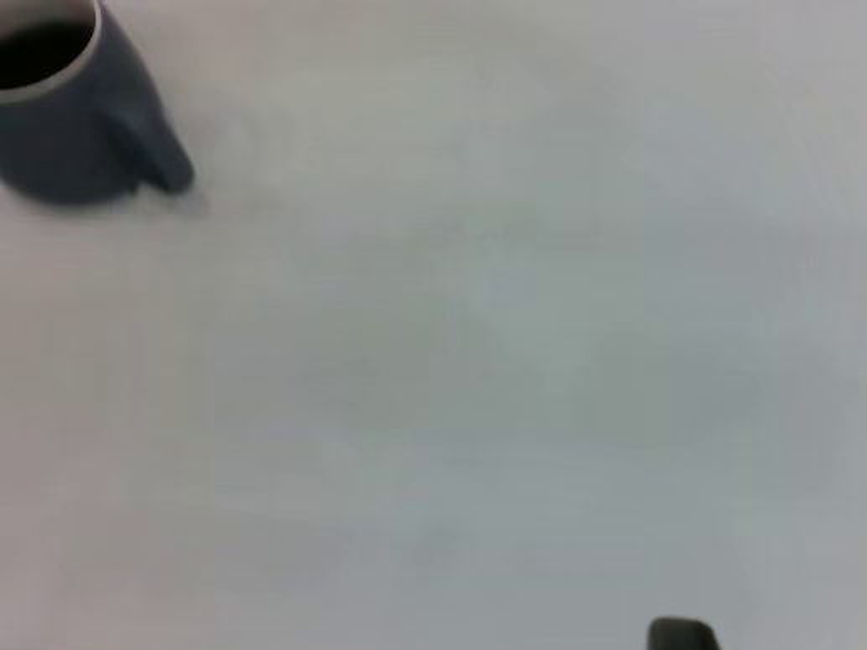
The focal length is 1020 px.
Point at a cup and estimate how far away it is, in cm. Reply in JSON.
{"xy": [88, 134], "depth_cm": 47.2}
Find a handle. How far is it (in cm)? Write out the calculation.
Location: (146, 143)
Edges: (121, 160), (172, 130)
Size in pixels = √((172 − 121)² + (160 − 130)²) = 59 px
Physical size ≈ 3.0 cm
Distance from the camera = focal length × physical size ÷ size in pixels = 1020 × 3.0 ÷ 59 = 51.9 cm
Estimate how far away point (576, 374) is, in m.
0.51
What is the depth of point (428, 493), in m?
0.48
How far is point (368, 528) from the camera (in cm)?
47.1
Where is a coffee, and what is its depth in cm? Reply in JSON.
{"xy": [39, 51], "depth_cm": 48.4}
